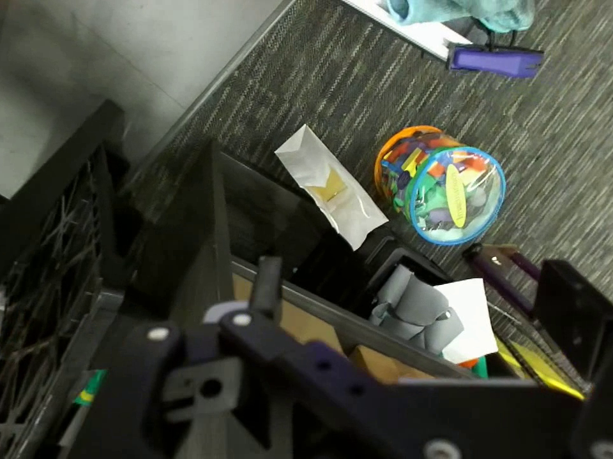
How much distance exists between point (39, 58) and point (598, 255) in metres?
2.223

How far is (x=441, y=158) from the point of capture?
1.319 meters

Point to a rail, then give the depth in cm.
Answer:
[438, 40], 130.2 cm

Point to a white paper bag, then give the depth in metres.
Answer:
(333,184), 1.293 metres

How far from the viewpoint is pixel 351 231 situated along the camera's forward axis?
4.102 ft

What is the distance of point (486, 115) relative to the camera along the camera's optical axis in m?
1.600

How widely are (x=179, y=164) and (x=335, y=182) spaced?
480 mm

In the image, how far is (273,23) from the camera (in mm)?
1289

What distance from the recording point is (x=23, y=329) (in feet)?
3.656

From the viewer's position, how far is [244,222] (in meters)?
1.479

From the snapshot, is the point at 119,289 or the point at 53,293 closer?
the point at 119,289

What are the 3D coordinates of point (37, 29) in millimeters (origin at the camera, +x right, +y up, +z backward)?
(-679, 507, -1218)

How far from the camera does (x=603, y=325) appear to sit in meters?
0.123

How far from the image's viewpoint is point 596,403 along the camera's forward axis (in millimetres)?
79

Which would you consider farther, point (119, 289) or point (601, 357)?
point (119, 289)

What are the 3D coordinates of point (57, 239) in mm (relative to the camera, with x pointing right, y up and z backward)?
(-608, -24, -1177)

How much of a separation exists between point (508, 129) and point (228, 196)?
1.015 metres

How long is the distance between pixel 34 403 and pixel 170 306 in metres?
0.253

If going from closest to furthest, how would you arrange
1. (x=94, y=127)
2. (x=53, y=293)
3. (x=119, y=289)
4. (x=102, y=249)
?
(x=119, y=289) < (x=102, y=249) < (x=53, y=293) < (x=94, y=127)
